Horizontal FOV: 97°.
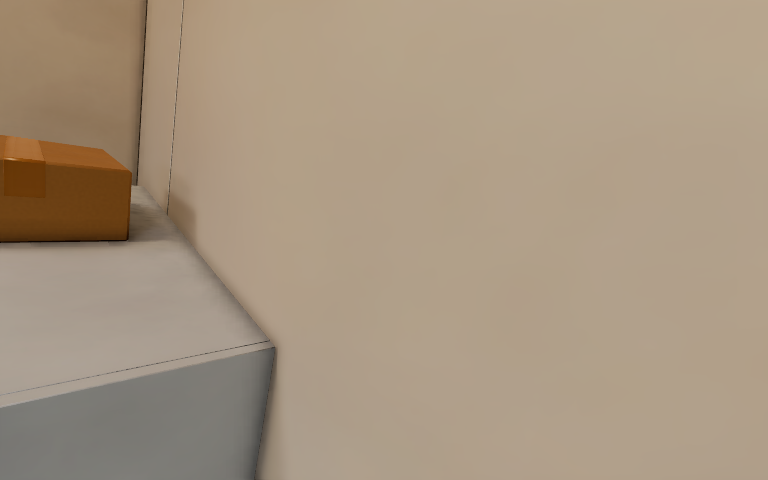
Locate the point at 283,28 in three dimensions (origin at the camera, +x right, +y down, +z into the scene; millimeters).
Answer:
(-119, -250, 404)

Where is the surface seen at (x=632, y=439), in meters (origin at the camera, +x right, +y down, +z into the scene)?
(0.111, 0.089, 0.153)

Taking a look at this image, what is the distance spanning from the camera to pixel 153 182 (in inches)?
39.40

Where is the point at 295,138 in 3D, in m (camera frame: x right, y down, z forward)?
(-0.099, -0.113, 0.381)

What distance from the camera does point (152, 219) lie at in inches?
30.94

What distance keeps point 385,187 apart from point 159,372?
0.919ft

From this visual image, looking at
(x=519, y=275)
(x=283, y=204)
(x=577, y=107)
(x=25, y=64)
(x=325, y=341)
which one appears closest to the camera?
(x=577, y=107)

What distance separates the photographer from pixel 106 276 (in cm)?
48.4

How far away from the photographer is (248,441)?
424 mm

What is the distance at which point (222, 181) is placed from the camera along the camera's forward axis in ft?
1.83

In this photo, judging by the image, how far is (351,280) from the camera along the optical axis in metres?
0.30

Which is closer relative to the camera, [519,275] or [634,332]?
[634,332]

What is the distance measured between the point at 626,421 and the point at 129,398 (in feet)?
1.27

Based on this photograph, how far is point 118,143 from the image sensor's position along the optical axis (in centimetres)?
115.6

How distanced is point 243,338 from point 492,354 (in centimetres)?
31.5

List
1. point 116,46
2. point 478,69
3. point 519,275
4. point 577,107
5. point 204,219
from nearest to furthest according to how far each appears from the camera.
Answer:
point 577,107 < point 519,275 < point 478,69 < point 204,219 < point 116,46

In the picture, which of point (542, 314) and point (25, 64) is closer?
point (542, 314)

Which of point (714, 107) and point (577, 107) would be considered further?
point (577, 107)

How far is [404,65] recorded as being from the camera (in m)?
0.26

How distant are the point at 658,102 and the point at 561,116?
0.04m

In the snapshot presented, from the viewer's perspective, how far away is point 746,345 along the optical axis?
128mm

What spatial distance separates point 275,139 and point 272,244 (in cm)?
12.8

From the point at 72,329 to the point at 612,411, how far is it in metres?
0.48
